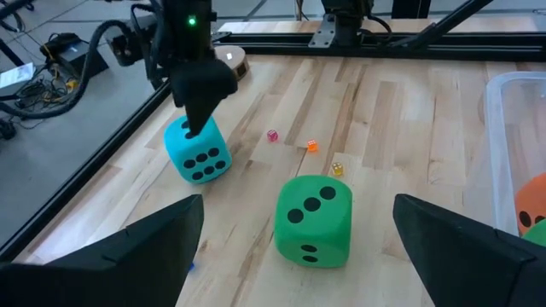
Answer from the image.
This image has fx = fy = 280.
What's the actual width across the bright green die? Report lengths in inches. No need to be exact. Approximately 3 inches.
